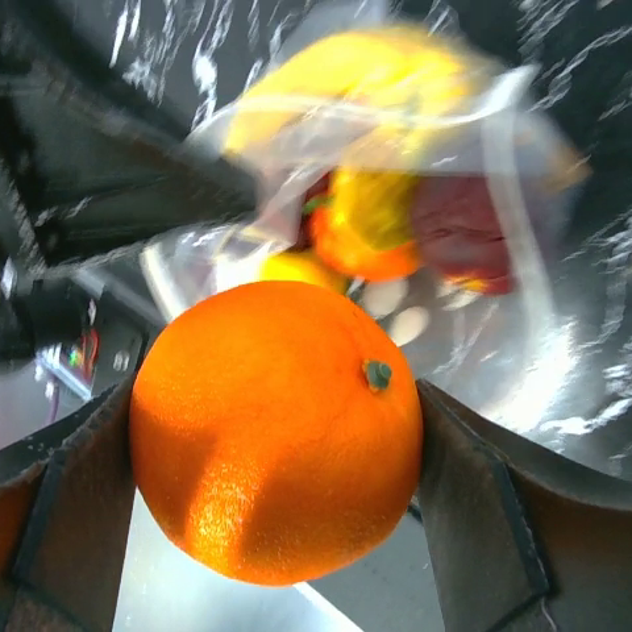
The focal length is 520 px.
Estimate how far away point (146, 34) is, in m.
0.419
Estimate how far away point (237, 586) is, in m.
0.480
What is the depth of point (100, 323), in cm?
50.1
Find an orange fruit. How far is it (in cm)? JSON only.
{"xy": [275, 427], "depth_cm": 10.8}
